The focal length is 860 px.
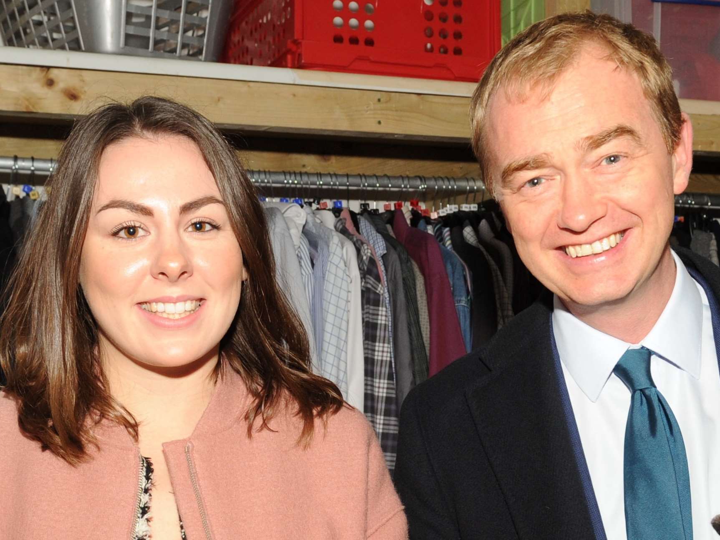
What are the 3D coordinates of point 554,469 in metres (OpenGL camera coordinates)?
(0.34, -0.35, -1.51)

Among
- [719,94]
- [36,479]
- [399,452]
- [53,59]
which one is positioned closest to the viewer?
[36,479]

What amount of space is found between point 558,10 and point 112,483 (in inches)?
75.3

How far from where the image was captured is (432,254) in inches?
100

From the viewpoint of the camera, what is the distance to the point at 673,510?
56.1 inches

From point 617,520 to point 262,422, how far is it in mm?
657

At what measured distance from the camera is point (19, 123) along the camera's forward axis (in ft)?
9.39

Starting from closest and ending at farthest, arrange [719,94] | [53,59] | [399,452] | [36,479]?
1. [36,479]
2. [399,452]
3. [53,59]
4. [719,94]

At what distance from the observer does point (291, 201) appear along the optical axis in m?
2.76

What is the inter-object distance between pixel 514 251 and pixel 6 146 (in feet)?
5.60

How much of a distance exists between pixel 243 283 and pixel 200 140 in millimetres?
319

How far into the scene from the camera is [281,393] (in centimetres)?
169

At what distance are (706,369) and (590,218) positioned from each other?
1.17ft

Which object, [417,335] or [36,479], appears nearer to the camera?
[36,479]

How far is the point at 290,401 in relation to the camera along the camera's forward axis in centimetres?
167

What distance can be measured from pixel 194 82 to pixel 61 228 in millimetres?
831

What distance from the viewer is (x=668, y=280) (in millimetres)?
1594

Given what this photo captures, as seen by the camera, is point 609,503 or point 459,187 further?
point 459,187

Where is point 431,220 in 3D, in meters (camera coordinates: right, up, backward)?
(0.24, 0.17, -2.86)

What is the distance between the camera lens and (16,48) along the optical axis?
2.10m

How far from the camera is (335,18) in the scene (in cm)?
246

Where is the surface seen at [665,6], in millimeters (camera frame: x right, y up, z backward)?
(963, 833, -2704)

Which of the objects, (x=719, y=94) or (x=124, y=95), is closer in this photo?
(x=124, y=95)
